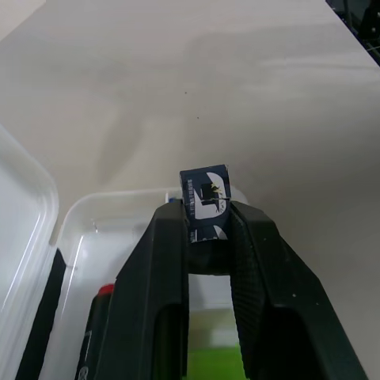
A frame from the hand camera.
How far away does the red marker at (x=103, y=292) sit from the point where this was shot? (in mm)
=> 122
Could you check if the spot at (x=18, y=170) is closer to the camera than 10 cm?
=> no
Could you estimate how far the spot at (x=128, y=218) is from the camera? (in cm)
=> 16.7
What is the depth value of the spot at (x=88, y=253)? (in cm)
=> 15.3
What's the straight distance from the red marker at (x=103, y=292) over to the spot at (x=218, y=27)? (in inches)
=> 13.0
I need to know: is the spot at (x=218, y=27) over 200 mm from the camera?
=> yes
